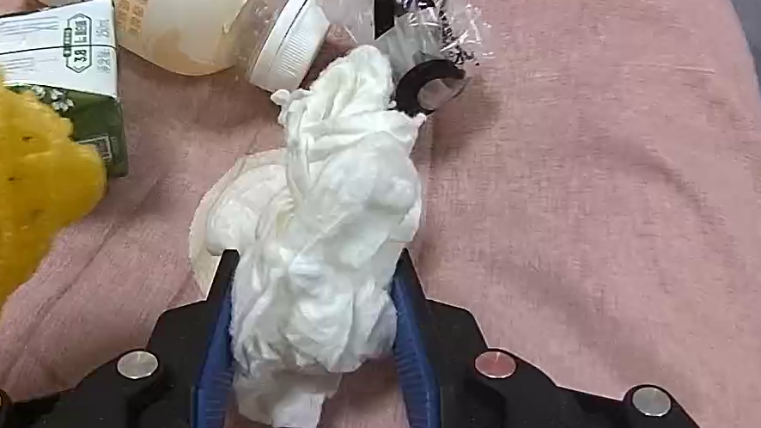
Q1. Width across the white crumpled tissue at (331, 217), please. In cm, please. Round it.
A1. 3 cm

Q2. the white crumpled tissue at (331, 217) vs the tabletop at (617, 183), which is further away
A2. the tabletop

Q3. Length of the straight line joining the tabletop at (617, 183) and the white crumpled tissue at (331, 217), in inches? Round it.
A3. 4 in

